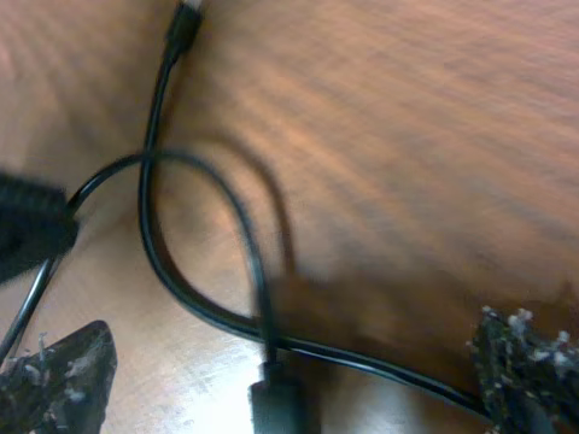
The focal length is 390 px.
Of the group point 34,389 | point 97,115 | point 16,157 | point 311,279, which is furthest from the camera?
point 16,157

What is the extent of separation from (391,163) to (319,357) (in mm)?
60

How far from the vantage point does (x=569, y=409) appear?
71 mm

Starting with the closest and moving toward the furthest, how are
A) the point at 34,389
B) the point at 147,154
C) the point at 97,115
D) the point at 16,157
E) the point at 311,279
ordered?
the point at 34,389 → the point at 311,279 → the point at 147,154 → the point at 97,115 → the point at 16,157

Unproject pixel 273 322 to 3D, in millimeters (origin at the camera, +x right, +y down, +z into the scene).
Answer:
(-5, 32, 120)

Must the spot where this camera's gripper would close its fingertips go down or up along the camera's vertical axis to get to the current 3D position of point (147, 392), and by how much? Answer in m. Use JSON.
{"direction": "down", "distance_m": 0.027}

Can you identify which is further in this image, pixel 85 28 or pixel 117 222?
pixel 85 28

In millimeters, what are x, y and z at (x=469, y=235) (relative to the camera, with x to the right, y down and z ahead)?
(47, 5, 102)

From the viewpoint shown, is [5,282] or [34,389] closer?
[34,389]

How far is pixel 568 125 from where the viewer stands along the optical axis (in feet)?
0.32

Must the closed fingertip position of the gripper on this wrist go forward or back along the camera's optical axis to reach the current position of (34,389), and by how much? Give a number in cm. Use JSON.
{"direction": "back", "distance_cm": 2.4}

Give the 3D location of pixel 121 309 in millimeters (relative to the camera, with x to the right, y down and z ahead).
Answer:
(-64, 35, 149)

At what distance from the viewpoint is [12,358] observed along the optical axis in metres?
0.17

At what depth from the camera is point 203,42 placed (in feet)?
0.52

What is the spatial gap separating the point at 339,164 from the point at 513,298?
0.06 meters

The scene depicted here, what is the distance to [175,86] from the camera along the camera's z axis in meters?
0.16

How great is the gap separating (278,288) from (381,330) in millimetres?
34

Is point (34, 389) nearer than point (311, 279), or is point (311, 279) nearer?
point (34, 389)

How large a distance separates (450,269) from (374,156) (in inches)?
1.53

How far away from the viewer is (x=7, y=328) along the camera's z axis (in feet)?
0.58

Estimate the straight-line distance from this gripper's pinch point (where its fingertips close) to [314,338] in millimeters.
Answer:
21

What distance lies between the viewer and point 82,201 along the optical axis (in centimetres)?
17.1

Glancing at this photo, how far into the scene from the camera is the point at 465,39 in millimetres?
112

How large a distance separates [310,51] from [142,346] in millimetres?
120

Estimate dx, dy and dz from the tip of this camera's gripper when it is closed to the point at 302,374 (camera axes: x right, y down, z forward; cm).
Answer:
(0.5, 1.1, 1.9)

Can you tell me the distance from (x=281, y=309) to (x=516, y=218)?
2.73 inches

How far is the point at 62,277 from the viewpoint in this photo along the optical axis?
16.7 cm
